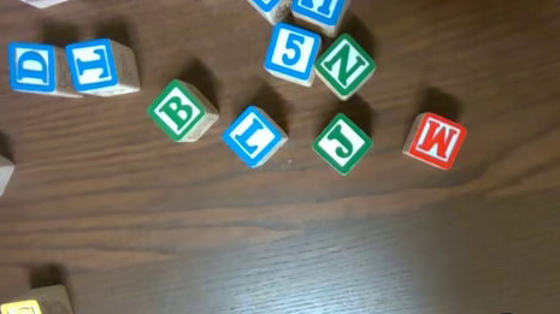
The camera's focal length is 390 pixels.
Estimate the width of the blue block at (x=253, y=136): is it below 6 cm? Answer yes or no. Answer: Yes
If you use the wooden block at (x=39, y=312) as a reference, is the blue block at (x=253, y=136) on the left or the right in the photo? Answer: Right
